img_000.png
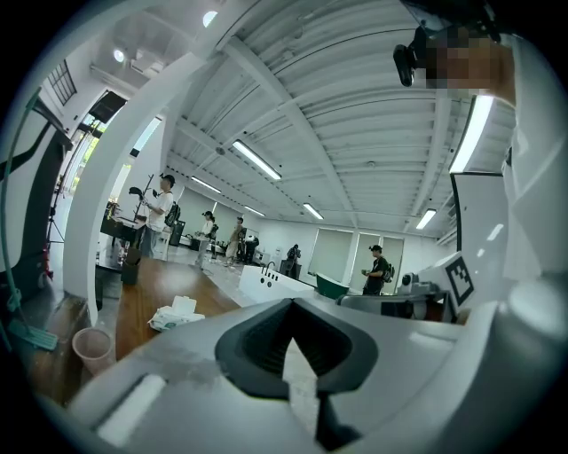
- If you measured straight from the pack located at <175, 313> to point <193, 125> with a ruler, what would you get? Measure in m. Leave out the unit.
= 3.08
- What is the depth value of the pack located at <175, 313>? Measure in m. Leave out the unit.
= 0.32
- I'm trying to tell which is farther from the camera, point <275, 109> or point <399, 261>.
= point <399, 261>
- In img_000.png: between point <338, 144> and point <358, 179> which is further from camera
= point <358, 179>
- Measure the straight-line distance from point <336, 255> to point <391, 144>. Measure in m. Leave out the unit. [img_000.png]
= 3.62
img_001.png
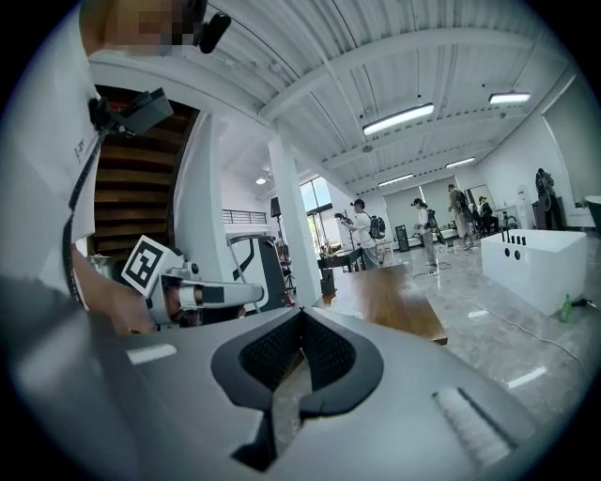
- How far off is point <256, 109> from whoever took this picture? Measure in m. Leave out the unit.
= 1.33
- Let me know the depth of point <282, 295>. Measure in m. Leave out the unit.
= 1.59
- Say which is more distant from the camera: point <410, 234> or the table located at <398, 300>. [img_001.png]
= point <410, 234>
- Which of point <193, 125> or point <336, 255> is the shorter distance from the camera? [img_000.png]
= point <193, 125>
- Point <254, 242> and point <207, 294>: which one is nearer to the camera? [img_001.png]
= point <207, 294>
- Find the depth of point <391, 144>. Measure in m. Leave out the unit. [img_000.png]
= 1.44
